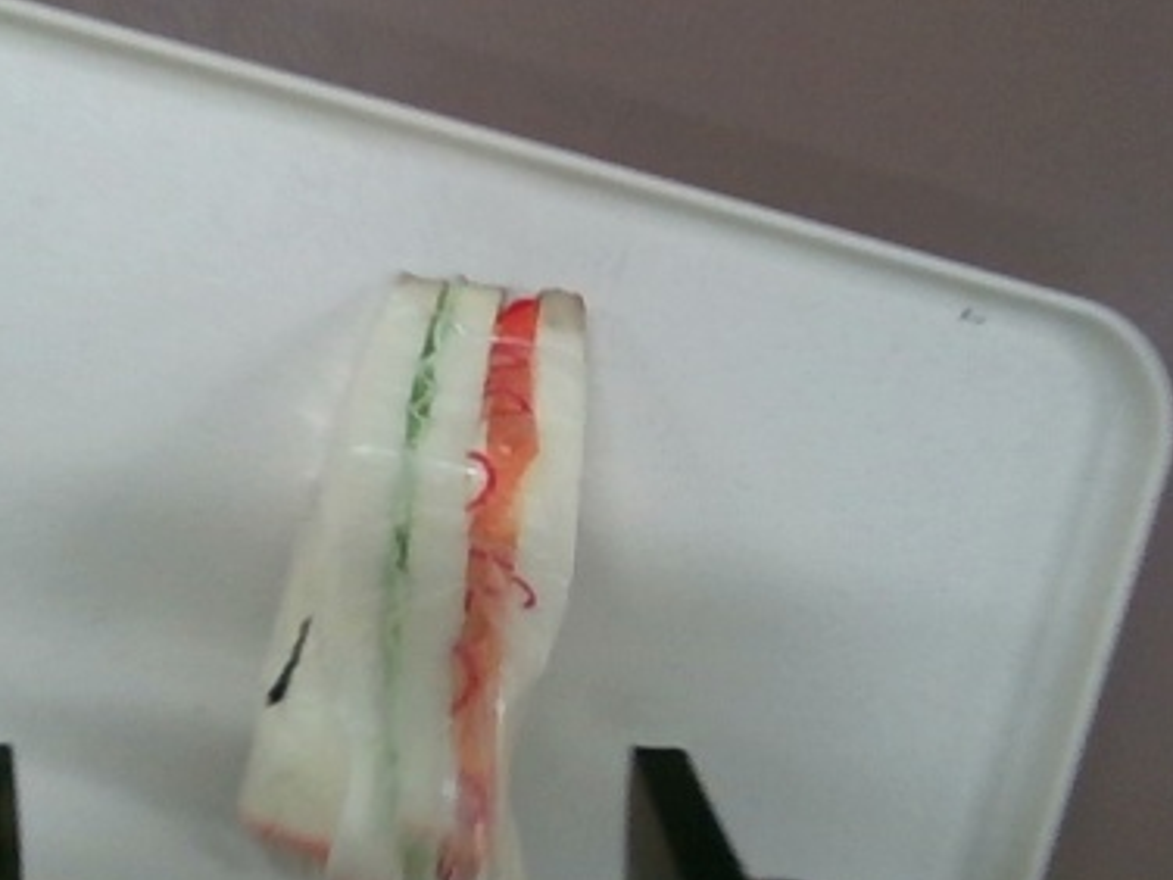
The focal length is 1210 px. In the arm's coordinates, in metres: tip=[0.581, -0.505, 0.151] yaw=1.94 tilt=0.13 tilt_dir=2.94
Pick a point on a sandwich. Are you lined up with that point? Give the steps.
Sandwich: at (428, 603)
Where the gripper would land: (328, 603)
Error right in the picture ~ 0.022 m
Error up in the picture ~ 0.000 m
Picture right, in the arm's axes = (cos(yaw), sin(yaw)) = (cos(1.94), sin(1.94)) = (-0.361, 0.933)
Picture up, in the arm's axes = (-sin(yaw), cos(yaw)) = (-0.933, -0.361)
Move = error right * picture right + error up * picture up = 0.022 * (-0.361, 0.933) + 0.000 * (-0.933, -0.361) = (-0.008, 0.021) m
Target = tip + move = (0.581, -0.505) + (-0.008, 0.021) = (0.573, -0.484) m
Distance to move = sqrt((-0.008)**2 + 0.021**2) = 0.022 m
Lined up (within 0.02 m)? 0.022 >= 0.02, so no
